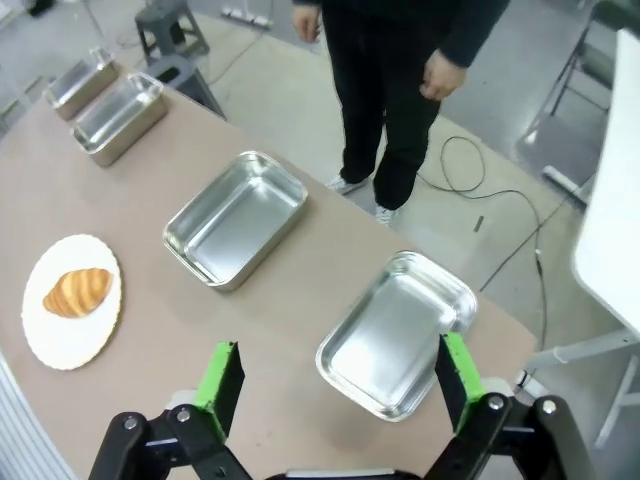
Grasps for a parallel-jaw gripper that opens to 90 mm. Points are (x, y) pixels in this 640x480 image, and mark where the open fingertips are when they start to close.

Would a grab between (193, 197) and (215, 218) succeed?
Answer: Yes

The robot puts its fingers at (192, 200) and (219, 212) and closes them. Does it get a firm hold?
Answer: Yes

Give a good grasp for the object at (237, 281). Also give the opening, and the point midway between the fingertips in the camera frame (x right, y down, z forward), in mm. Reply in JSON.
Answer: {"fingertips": [[253, 242], [282, 261]], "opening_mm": 50, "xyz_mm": [-70, 6, 472]}

